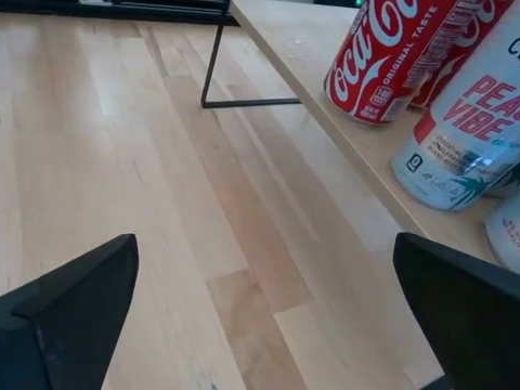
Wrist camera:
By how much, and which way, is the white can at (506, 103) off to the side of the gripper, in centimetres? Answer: Estimate: 12.7 cm to the right.
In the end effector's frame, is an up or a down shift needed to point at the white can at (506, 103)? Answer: In the gripper's own frame, the vertical direction toward the white can at (506, 103) is up.
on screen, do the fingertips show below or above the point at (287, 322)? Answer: In the 2D image, the fingertips are above the point at (287, 322).
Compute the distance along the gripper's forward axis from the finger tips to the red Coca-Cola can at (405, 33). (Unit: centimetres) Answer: 14.2 cm along the approach axis.
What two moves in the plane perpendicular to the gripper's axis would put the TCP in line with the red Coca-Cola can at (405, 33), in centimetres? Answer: You'd move 9.9 cm to the right and 7.3 cm up.
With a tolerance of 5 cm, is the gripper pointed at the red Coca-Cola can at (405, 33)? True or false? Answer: false
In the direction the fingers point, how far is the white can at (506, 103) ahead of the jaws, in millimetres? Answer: Still 81 mm.
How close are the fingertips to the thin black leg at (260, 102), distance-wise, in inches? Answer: roughly 17.3 in
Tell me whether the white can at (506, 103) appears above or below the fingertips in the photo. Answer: The white can at (506, 103) appears above the fingertips in the photo.
